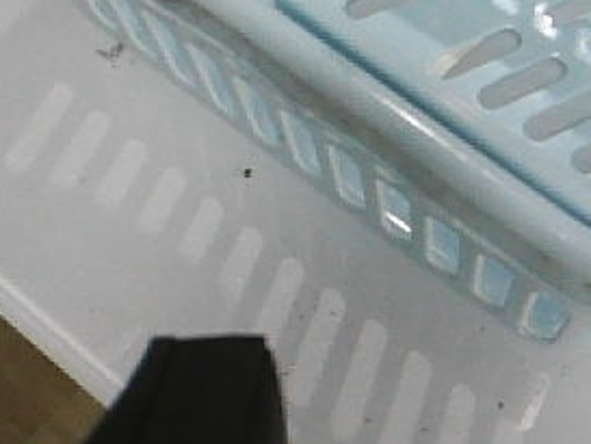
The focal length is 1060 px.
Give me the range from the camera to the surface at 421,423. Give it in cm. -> 37.4 cm
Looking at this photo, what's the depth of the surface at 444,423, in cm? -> 37.3 cm
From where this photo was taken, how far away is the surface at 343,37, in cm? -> 21.5 cm
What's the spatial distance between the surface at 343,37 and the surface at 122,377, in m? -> 0.205 m
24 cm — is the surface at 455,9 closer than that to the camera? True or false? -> False
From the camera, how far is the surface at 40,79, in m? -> 0.428 m
